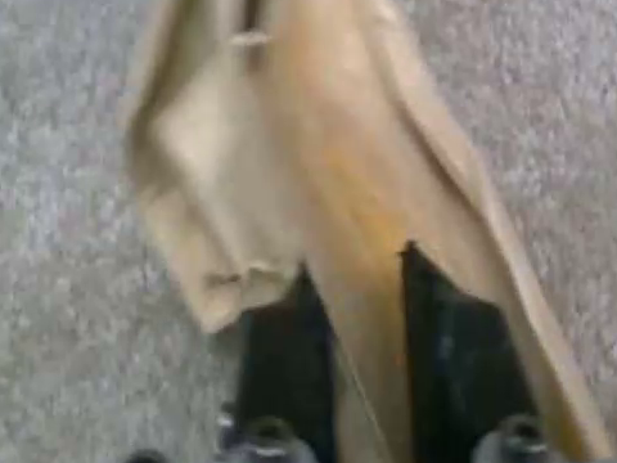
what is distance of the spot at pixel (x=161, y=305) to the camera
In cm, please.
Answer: 16.1 cm
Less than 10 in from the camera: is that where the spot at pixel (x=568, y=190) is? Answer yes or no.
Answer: Yes
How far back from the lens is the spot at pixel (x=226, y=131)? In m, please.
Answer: 0.140 m
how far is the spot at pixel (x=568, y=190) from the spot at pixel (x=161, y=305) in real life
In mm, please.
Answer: 112 mm
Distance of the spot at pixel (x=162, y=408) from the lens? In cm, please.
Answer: 15.1 cm
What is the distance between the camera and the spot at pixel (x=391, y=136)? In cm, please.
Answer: 14.3 cm
